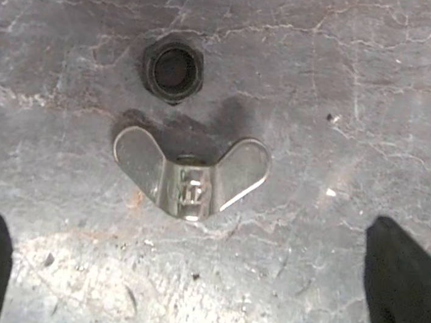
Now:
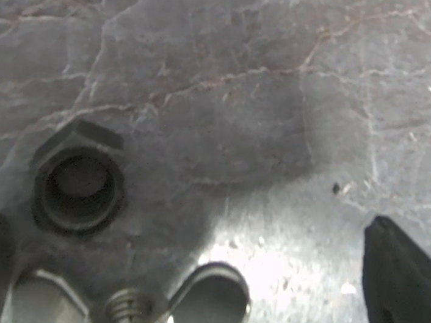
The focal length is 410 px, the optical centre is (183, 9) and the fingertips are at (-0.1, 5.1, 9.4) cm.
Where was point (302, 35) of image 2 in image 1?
[316, 8]
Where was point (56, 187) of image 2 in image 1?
[158, 69]
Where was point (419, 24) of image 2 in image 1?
[392, 15]
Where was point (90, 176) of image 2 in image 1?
[178, 69]
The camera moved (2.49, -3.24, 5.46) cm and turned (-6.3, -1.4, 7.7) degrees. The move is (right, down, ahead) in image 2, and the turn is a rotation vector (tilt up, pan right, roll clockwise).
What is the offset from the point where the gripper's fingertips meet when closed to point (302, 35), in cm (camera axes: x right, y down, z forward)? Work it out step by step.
In image 1: (316, 8)
Lens distortion: small
With the camera's turn undone = (316, 8) rotated by (6.3, 1.4, -7.7) degrees = (324, -56)
Parallax in y = -56 − 35 = -91 px
Pixels from centre = -56 − 9 = -65 px
Depth = (focal length × move down − pixels from centre × move ahead) ÷ parallax = (410 × (-3.24) − (-65) × 5.46) ÷ (-91) = (-1328.4 − (-354.9)) ÷ (-91) = -973.5 ÷ (-91) = 10.7 cm
Right of the camera = (x − centre x) × depth ÷ focal length = (302 − 183) × 10.7 ÷ 410 = 3.1 cm
Down from the camera = (y − centre y) × depth ÷ focal length = (35 − 9) × 10.7 ÷ 410 = 0.7 cm
Offset = (right, down, depth) − fingertips = (3.1, 0.7, 10.7) − (-0.1, 5.1, 9.4) = (3.2, -4.4, 1.3) cm
Would closing now pinch that exact spot? no
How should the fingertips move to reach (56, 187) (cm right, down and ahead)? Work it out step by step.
In image 1: (158, 69)
Lens distortion: small
With the camera's turn undone = (158, 69) rotated by (6.3, 1.4, -7.7) degrees = (173, 26)
Parallax in y = 26 − 187 = -161 px
Pixels from centre = 26 − 9 = 17 px
Depth = (focal length × move down − pixels from centre × move ahead) ÷ parallax = (410 × (-3.24) − 17 × 5.46) ÷ (-161) = (-1328.4 − 92.82) ÷ (-161) = -1421.22 ÷ (-161) = 8.8 cm
Right of the camera ≈ -2.7 cm
Down from the camera ≈ 3.6 cm
Offset = (right, down, depth) − fingertips = (-2.7, 3.6, 8.8) − (-0.1, 5.1, 9.4) = (-2.6, -1.5, -0.6) cm
Would closing now pinch that exact spot? maybe
